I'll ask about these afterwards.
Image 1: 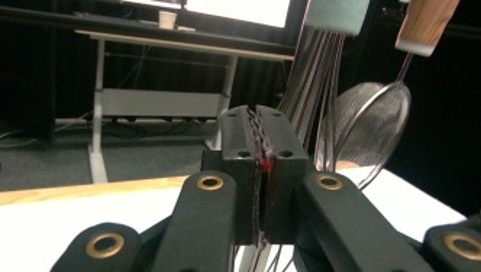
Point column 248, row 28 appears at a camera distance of 1.9 m.
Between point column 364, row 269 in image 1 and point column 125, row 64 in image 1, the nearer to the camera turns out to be point column 364, row 269 in image 1.
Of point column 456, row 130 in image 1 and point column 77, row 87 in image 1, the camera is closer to point column 456, row 130 in image 1.
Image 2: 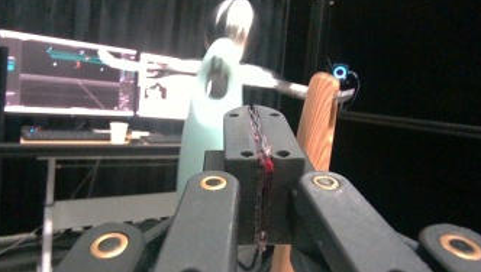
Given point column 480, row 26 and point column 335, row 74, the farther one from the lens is point column 335, row 74.
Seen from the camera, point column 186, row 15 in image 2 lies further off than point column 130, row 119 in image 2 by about 0.4 m.
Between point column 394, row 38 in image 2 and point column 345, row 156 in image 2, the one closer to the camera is point column 394, row 38 in image 2.
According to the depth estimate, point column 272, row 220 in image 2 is 0.1 m from the camera.
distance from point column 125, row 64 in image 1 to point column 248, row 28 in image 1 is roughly 0.8 m
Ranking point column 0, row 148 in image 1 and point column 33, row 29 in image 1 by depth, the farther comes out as point column 0, row 148 in image 1.
